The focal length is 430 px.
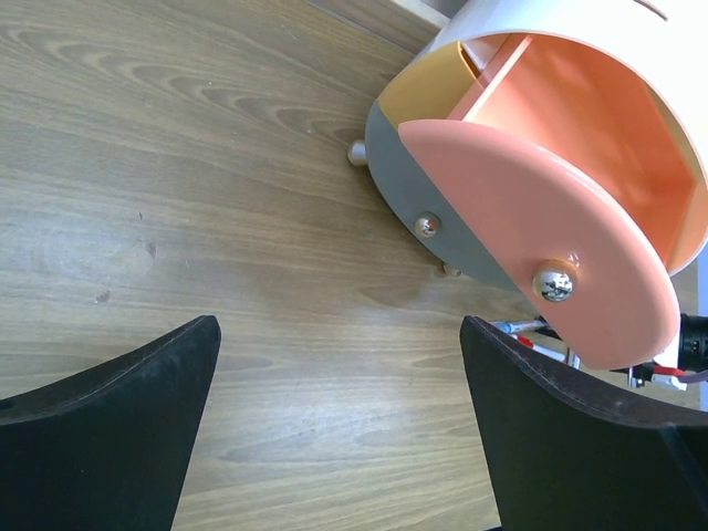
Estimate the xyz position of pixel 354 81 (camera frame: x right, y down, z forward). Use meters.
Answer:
(-0.002, -0.184, 0.420)

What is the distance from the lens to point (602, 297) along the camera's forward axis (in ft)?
0.743

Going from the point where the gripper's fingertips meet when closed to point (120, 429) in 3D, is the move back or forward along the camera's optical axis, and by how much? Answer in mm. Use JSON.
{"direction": "back", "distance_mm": 60}

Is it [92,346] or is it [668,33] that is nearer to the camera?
[668,33]

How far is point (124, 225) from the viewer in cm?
30.6

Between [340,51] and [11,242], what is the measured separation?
0.313 m

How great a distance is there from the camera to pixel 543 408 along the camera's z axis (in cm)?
8.6

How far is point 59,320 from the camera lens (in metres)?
0.281

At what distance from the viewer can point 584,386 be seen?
0.086m

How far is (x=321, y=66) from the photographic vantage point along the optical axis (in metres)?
0.401

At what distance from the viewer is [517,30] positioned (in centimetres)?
23.3

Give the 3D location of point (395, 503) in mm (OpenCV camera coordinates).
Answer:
(37, 224, 413)

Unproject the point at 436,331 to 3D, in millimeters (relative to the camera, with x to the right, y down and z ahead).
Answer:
(83, 63, 454)

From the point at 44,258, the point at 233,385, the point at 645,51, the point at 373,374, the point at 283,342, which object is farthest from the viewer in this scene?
the point at 373,374

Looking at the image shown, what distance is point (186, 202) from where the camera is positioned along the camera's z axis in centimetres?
32.9

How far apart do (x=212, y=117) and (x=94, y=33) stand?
0.307 ft

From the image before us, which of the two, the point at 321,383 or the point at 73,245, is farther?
the point at 321,383

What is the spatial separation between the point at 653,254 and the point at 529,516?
153mm

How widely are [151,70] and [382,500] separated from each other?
0.416m

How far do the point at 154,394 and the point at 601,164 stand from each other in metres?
0.325

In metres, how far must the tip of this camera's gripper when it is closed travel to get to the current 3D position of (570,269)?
0.140

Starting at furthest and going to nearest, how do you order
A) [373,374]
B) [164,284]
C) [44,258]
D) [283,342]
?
[373,374]
[283,342]
[164,284]
[44,258]

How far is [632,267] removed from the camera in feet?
0.658

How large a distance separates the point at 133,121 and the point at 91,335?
15.6cm

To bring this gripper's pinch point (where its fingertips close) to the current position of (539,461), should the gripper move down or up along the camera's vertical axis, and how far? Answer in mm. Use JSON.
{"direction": "down", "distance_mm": 21}

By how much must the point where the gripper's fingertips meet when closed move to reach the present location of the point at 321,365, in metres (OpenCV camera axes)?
(-0.025, 0.064, 0.231)

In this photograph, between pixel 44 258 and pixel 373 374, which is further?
pixel 373 374
